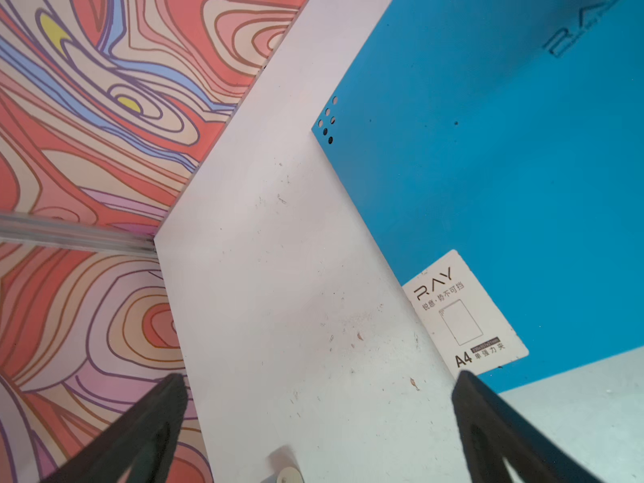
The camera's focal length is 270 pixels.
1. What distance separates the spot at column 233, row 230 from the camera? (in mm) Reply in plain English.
The spot at column 233, row 230 is at a depth of 431 millimetres.
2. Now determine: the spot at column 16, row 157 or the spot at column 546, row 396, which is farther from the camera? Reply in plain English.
Between the spot at column 546, row 396 and the spot at column 16, row 157, the one that lies farther from the camera is the spot at column 16, row 157.
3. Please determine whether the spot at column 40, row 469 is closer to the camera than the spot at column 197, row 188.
Yep
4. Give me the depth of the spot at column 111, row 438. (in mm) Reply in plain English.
The image puts the spot at column 111, row 438 at a depth of 64 millimetres.
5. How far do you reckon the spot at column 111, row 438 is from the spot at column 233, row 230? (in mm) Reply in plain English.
The spot at column 111, row 438 and the spot at column 233, row 230 sit about 383 millimetres from each other.
